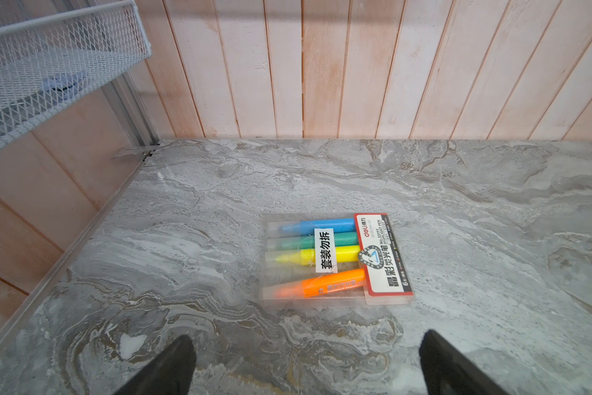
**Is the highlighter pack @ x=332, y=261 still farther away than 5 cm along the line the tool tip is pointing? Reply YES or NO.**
YES

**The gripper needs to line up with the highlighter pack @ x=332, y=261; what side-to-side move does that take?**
Maybe 0.027 m to the right.

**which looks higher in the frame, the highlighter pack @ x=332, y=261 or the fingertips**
In the frame, the highlighter pack @ x=332, y=261 appears higher than the fingertips.

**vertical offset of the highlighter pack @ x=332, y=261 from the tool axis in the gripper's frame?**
It's 0.050 m down in the gripper's frame.

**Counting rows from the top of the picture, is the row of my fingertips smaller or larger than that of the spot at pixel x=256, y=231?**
The row number is larger for the fingertips.

